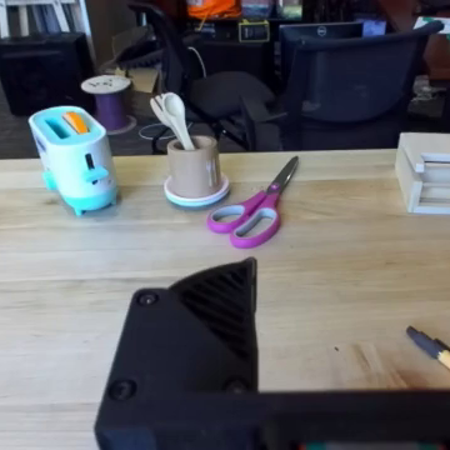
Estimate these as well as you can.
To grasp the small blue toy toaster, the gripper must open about 70 mm.
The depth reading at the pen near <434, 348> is 345 mm.
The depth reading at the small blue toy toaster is 492 mm.
